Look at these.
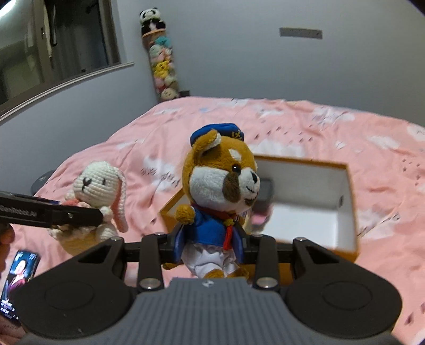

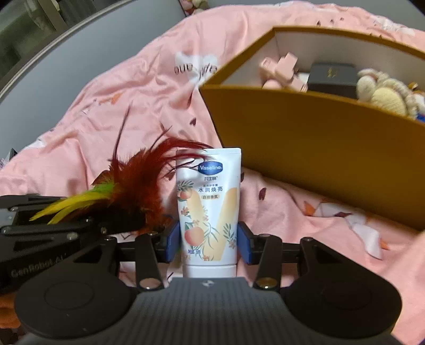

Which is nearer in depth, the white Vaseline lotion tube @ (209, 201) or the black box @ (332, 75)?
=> The white Vaseline lotion tube.
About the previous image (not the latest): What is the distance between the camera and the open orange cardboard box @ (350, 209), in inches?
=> 10.3 inches.
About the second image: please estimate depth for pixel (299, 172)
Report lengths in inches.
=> 6.9 inches.
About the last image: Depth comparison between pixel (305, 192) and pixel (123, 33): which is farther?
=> Pixel (123, 33).
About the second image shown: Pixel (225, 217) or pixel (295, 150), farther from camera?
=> Pixel (295, 150).
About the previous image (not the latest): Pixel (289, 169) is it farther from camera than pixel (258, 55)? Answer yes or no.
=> No.
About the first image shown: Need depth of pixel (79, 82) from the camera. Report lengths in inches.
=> 44.9 inches.
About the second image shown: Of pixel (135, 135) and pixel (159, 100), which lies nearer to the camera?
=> Pixel (135, 135).
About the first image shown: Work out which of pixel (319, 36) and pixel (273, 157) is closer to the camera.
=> Pixel (273, 157).
